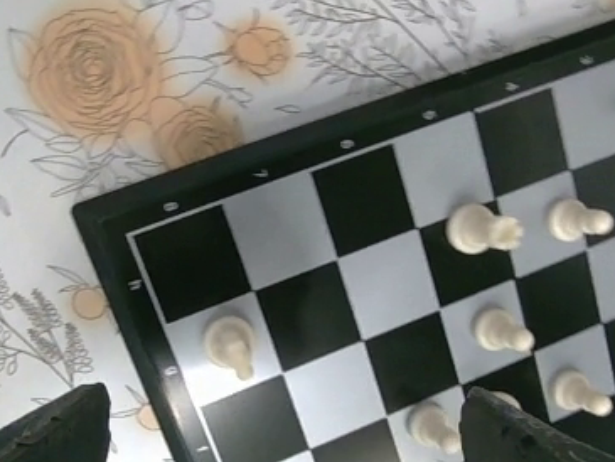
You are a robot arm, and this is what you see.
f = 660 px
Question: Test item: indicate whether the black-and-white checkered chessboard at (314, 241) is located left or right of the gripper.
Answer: right

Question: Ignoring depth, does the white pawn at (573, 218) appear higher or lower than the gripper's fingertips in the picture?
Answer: higher

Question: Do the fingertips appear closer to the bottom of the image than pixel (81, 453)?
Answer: no

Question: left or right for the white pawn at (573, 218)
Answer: right

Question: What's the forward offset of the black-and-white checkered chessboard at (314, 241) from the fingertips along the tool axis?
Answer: roughly 0.085 m

